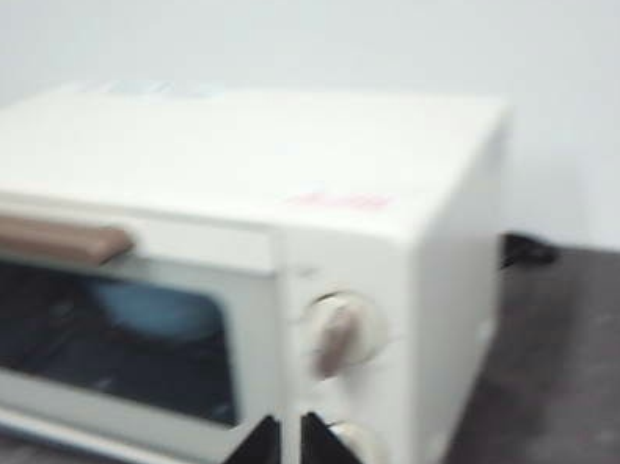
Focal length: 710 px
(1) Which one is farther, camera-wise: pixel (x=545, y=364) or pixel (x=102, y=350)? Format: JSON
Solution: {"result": "pixel (x=545, y=364)"}
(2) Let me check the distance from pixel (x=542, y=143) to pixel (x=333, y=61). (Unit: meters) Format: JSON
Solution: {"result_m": 0.215}
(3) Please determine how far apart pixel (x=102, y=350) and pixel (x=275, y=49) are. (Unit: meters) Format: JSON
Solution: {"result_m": 0.397}
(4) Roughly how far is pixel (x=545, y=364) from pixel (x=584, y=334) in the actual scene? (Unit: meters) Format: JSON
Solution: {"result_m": 0.055}
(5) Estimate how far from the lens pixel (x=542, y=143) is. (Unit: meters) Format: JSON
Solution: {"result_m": 0.677}
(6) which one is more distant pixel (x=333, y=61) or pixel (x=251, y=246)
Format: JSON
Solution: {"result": "pixel (x=333, y=61)"}
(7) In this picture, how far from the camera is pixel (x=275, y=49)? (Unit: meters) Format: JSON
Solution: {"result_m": 0.724}
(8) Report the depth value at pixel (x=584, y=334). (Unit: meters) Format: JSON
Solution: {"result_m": 0.571}
